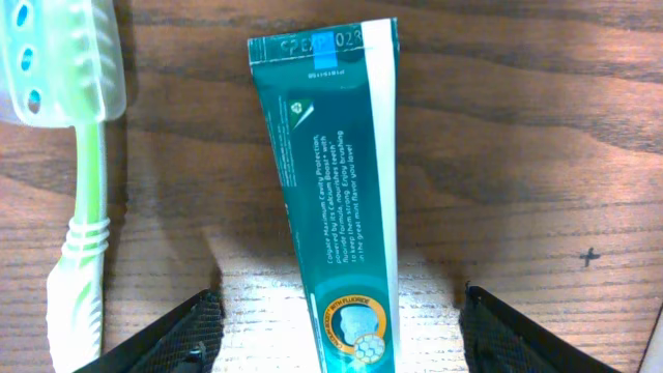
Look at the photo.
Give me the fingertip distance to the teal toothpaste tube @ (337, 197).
It measures 3.9 cm.
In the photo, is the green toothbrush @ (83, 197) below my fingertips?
No.
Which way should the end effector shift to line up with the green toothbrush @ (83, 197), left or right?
Left, that's it.
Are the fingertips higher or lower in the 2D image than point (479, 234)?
In the 2D image, the fingertips appear lower than point (479, 234).
